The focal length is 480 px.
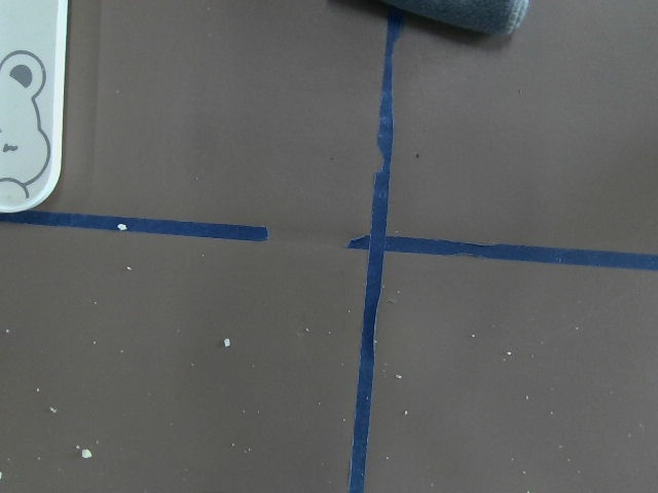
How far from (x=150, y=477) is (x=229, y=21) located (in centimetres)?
31.2

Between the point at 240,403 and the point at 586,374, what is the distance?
0.728 ft

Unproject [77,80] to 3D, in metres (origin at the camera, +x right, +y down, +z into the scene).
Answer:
(-0.172, -0.112, 0.324)

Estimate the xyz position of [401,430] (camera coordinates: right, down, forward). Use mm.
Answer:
(46, 120, 307)

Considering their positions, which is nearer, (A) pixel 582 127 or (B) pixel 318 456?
(A) pixel 582 127

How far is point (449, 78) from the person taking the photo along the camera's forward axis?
29.9 centimetres

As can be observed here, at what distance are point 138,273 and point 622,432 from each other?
327 mm

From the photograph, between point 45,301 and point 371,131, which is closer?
point 371,131

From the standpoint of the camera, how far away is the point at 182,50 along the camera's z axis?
31.6 centimetres

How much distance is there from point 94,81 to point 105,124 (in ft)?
0.100

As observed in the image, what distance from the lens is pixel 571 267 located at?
29.4 centimetres

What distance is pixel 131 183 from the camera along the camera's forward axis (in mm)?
322

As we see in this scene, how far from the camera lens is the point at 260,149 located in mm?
312

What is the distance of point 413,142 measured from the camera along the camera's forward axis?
30.2cm

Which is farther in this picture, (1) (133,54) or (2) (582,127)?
(1) (133,54)

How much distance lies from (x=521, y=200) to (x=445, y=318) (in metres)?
0.088

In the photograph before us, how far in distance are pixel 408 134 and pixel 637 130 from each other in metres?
0.138

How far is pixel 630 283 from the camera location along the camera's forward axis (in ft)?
0.955

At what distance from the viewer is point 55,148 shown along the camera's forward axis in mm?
317

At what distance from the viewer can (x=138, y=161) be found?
1.053 feet

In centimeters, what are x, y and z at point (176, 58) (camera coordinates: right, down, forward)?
(-10.3, -12.5, 31.7)
